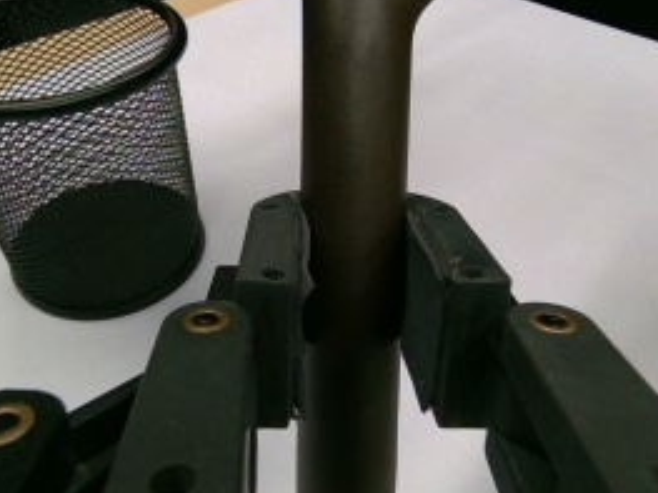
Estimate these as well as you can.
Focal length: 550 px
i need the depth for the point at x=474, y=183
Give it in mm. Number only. 289
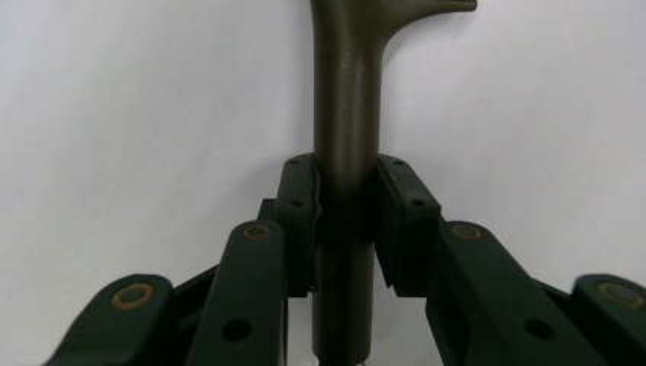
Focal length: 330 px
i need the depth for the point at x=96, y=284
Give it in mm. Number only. 115
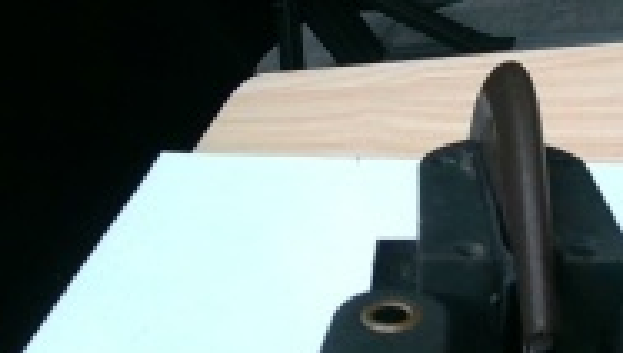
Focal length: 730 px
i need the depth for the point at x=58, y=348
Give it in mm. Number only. 485
